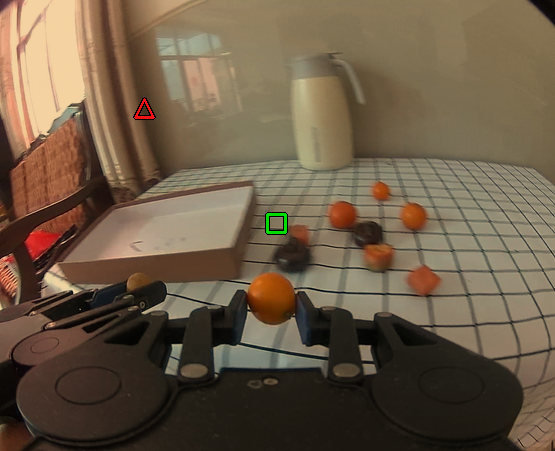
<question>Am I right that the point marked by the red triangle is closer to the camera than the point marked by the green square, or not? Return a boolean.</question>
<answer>false</answer>
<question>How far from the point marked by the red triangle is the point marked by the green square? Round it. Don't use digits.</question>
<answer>twenty-eight inches</answer>
